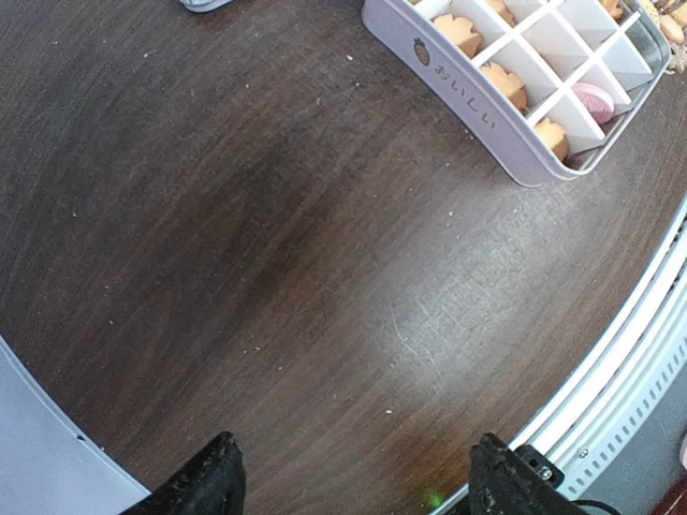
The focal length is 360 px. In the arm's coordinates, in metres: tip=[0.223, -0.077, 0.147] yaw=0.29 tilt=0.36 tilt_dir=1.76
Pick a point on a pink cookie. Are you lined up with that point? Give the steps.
Pink cookie: pixel (597, 101)
Going straight down, the gripper lands at: (348, 335)
Offset right in the picture ~ 0.164 m
Offset up in the picture ~ 0.159 m
Picture right, in the arm's axes = (cos(yaw), sin(yaw)) = (cos(0.29), sin(0.29)) = (0.958, 0.286)
Picture up, in the arm's axes = (-sin(yaw), cos(yaw)) = (-0.286, 0.958)
Move = offset right * picture right + offset up * picture up = 0.164 * (0.958, 0.286) + 0.159 * (-0.286, 0.958) = (0.112, 0.199) m
Target = tip + move = (0.223, -0.077) + (0.112, 0.199) = (0.335, 0.122) m
Length of the move = sqrt(0.112**2 + 0.199**2) = 0.228 m
Lined up (within 0.02 m)? 0.228 >= 0.02, so no
